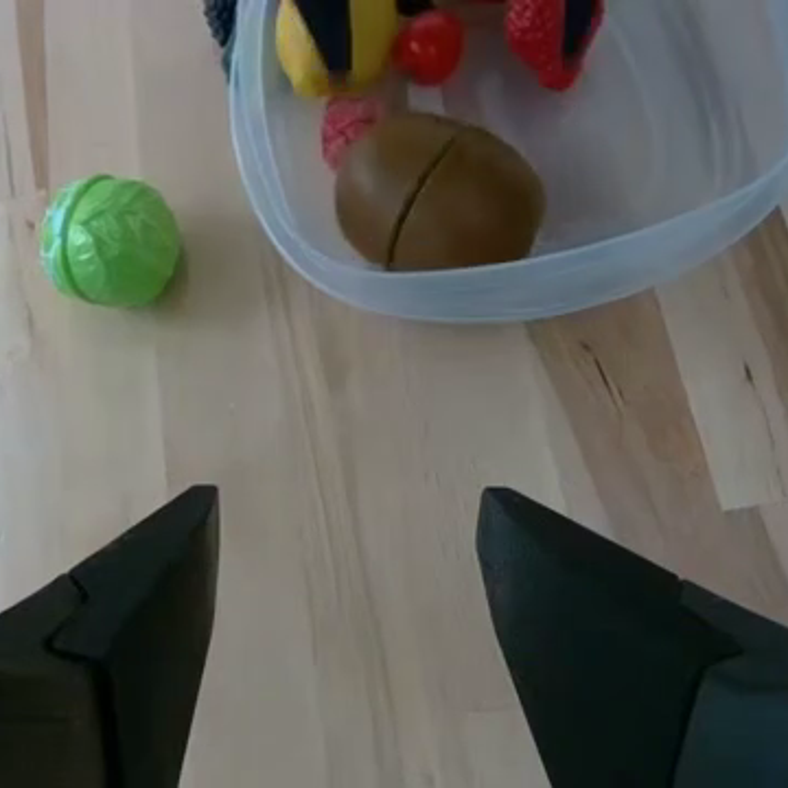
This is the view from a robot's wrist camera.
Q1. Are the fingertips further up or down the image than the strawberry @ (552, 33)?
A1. Down

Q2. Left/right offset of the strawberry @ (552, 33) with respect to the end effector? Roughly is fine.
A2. 72mm right

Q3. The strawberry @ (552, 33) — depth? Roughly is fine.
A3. About 231mm

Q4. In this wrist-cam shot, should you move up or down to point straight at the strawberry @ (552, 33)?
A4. Up

